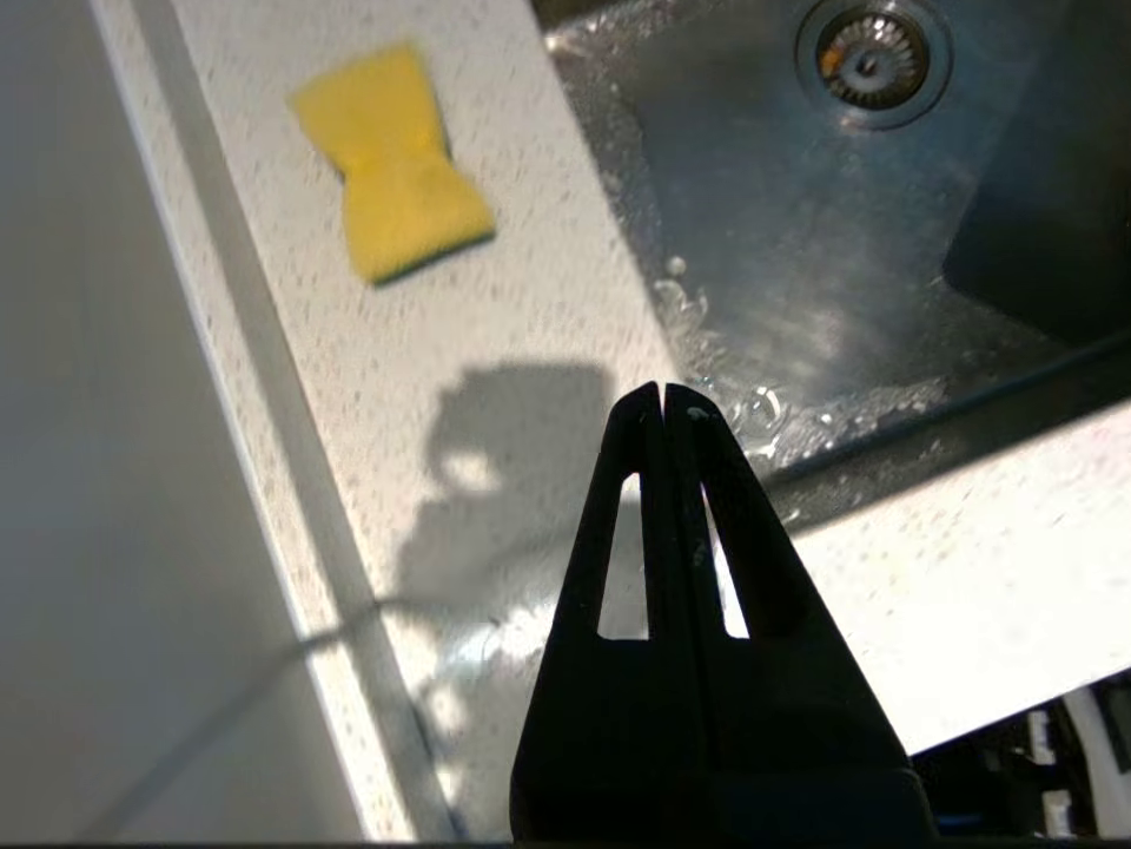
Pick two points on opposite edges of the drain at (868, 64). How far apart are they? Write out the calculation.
Actual size ~ 10.4 cm
Endpoints: (798, 64), (950, 64)
Size in pixels = 950 - 798 = 152 px
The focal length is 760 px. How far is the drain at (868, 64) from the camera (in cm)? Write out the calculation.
Distance = focal length * actual size / size in pixels = 760 * 10.4 / 152 = 52.0 cm
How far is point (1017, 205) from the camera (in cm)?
51.6
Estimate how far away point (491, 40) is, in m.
0.341
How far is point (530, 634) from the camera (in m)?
0.314
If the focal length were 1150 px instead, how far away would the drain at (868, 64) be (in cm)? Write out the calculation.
Distance = focal length * actual size / size in pixels = 1150 * 10.4 / 152 = 78.7 cm
